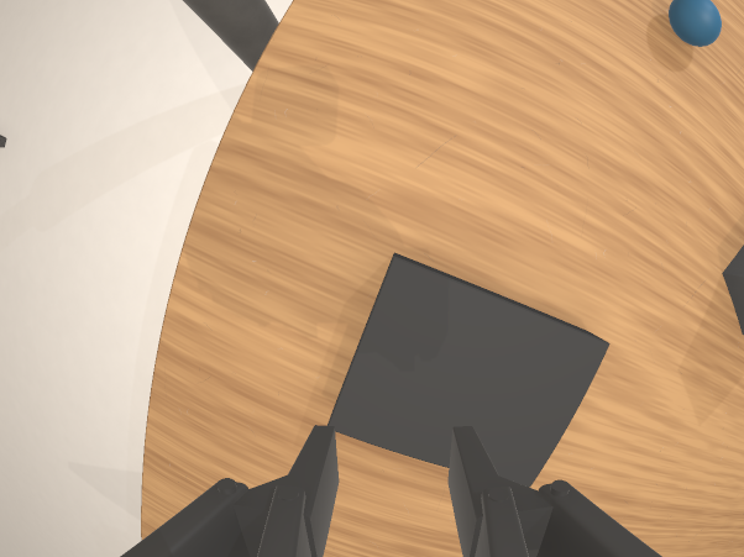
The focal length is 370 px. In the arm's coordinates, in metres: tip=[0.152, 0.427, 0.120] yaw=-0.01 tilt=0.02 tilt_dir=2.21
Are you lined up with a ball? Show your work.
Ball: pixel (695, 19)
Where the gripper would land: (395, 380)
Gap right in the image ≈ 0.187 m
Gap up in the image ≈ 0.216 m
Image right, in the arm's axes = (cos(yaw), sin(yaw)) = (cos(-0.01), sin(-0.01)) = (1.000, -0.010)
Image up, in the arm's axes = (-sin(yaw), cos(yaw)) = (0.010, 1.000)
Move = gap right × image right + gap up × image up = 0.187 × (1.000, -0.010) + 0.216 × (0.010, 1.000) = (0.189, 0.214) m
Goal = tip + move = (0.152, 0.427) + (0.189, 0.214) = (0.341, 0.641) m
Length of the move = √(0.189² + 0.214²) = 0.286 m
Lined up (within 0.02 m)? 0.286 ≥ 0.02, so no
